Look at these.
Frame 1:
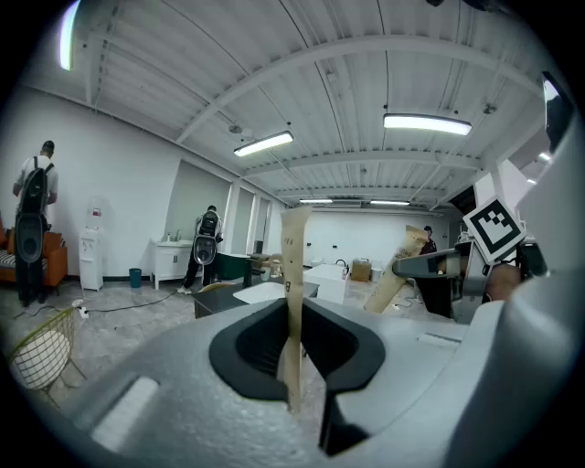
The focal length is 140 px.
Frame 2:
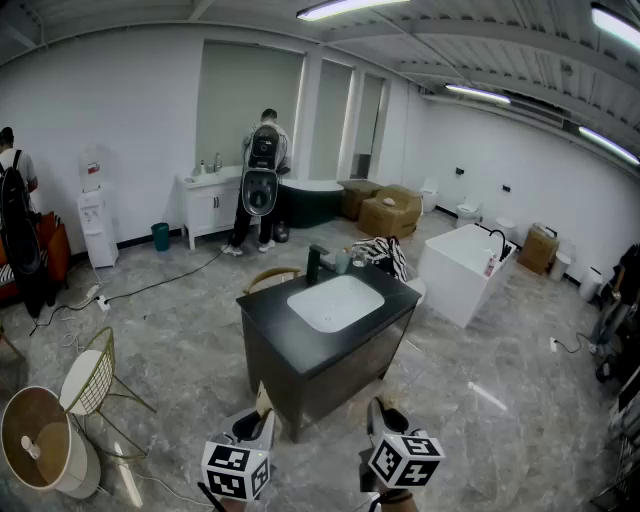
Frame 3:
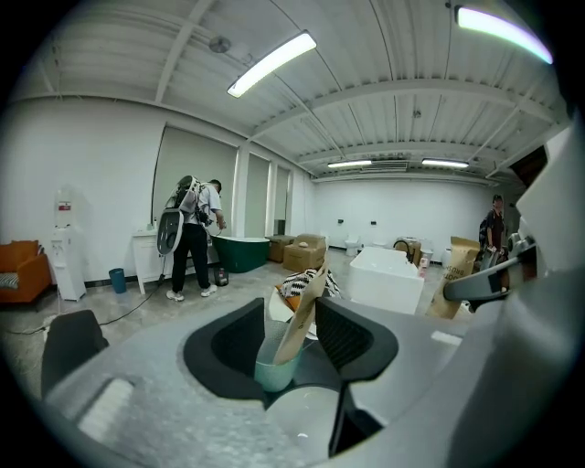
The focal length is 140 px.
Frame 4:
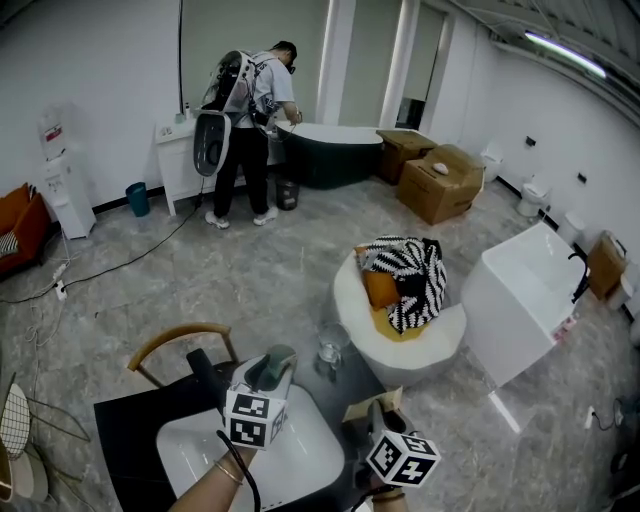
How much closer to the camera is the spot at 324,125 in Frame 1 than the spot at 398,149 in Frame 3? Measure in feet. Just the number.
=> 1.6
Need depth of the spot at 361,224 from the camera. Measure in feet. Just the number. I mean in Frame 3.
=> 14.0
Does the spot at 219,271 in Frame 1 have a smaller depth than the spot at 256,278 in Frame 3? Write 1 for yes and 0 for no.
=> 0
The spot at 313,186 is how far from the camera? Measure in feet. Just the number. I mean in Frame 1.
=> 14.4
